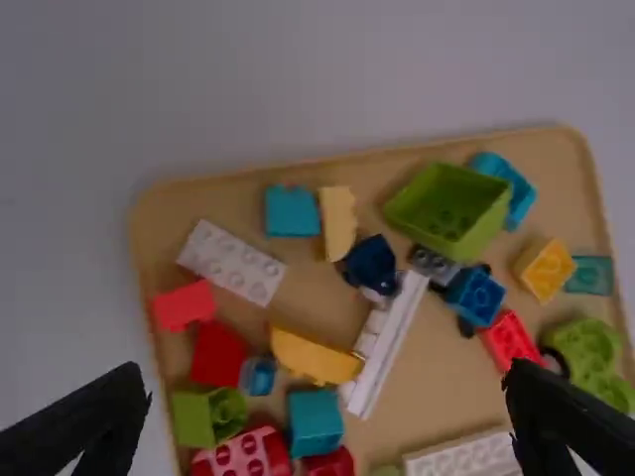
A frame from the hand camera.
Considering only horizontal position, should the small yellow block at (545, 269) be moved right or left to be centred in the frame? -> Left.
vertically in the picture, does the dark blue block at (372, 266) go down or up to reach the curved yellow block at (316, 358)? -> Down.
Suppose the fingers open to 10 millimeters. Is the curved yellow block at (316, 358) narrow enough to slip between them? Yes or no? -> No.
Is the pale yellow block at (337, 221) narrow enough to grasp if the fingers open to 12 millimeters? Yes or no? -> No.
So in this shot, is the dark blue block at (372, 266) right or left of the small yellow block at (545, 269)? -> Left.
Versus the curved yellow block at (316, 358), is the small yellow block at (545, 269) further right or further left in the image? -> Right.
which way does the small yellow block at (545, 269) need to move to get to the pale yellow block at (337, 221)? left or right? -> Left.
